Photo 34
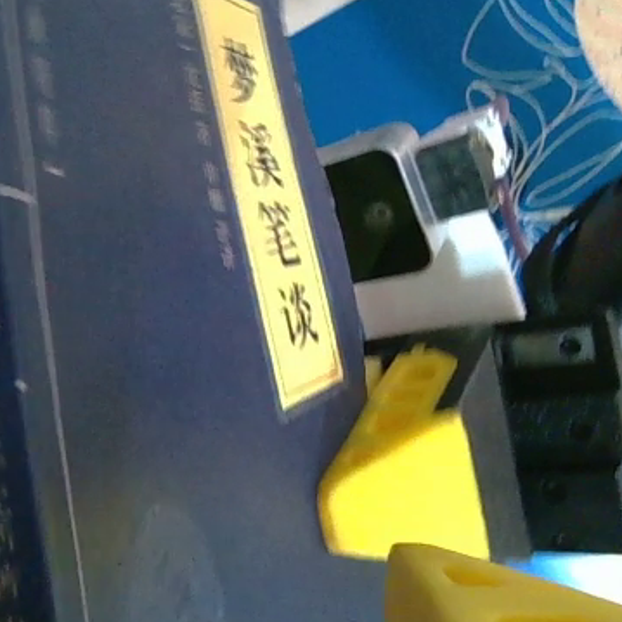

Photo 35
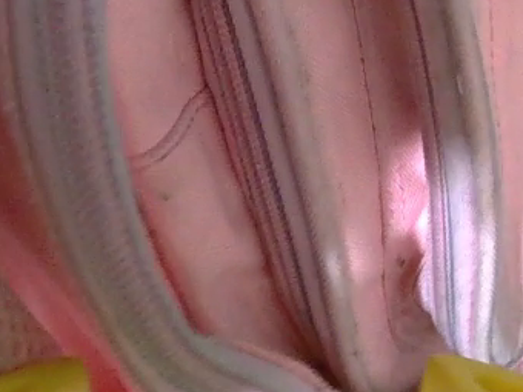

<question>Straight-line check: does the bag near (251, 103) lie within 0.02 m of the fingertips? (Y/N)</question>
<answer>N</answer>
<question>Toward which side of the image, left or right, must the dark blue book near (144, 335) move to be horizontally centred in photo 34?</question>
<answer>right</answer>
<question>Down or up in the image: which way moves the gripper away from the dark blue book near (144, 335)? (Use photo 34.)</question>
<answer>down</answer>
